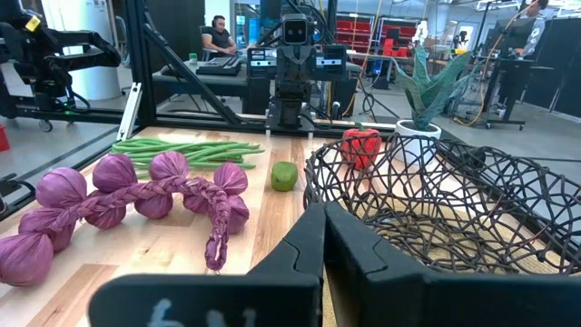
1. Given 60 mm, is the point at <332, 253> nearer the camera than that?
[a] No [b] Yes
a
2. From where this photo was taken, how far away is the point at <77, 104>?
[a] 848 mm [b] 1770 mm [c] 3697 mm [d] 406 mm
a
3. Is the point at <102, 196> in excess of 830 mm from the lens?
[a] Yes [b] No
b
